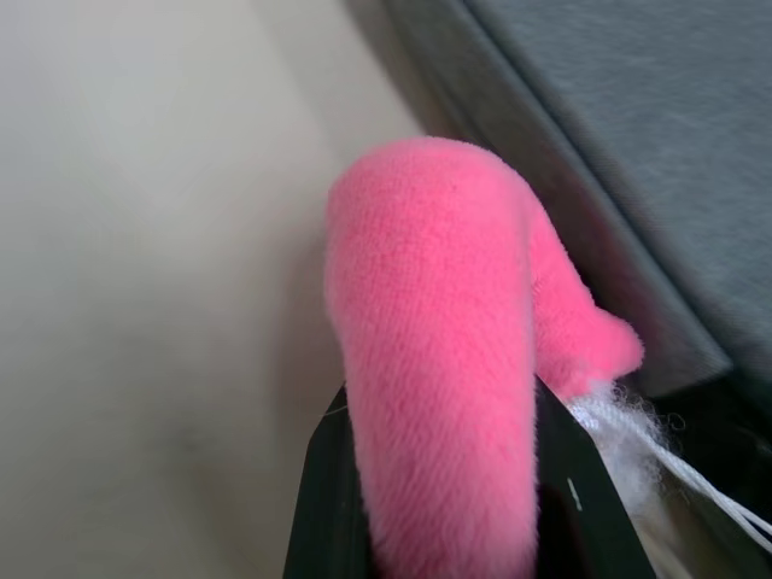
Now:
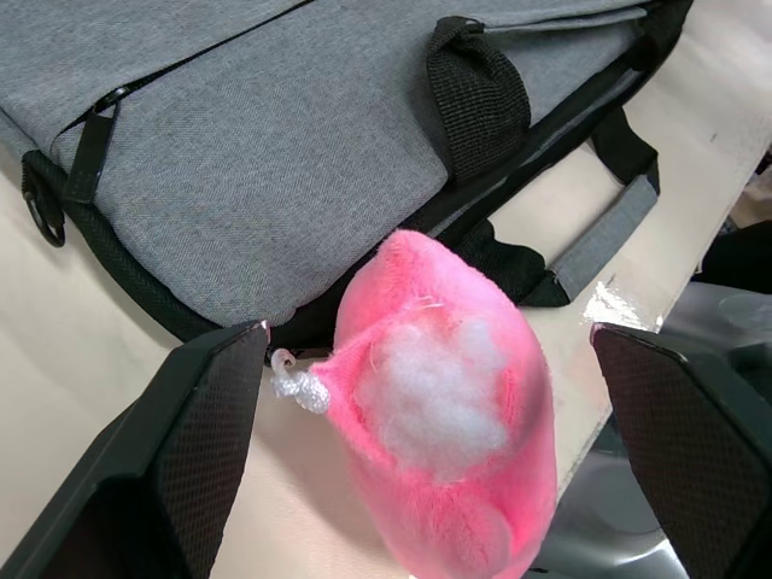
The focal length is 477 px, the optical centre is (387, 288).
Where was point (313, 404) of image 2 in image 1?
moved
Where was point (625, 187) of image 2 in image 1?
out of view
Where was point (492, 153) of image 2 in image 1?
out of view
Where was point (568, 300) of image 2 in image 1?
out of view
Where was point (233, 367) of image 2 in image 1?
on the gripper
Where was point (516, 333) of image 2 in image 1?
moved
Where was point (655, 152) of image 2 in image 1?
out of view
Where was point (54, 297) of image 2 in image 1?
out of view
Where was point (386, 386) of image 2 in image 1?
moved
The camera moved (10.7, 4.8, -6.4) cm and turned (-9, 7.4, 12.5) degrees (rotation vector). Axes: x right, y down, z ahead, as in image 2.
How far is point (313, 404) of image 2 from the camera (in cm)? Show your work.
In image 1: it moved, so can't triangulate
Depth ≈ 10.4 cm
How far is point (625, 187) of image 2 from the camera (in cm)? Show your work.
In image 1: out of view, so can't triangulate
Depth ≈ 25.5 cm
